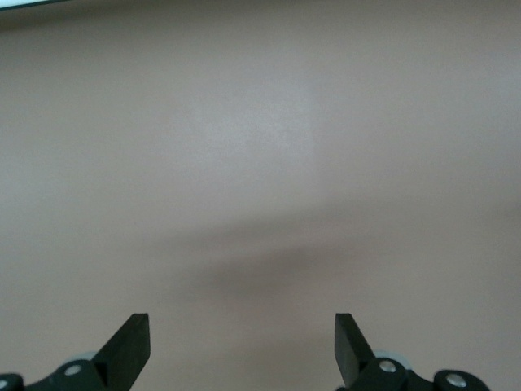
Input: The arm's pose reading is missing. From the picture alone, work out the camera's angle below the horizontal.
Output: approximately 85°
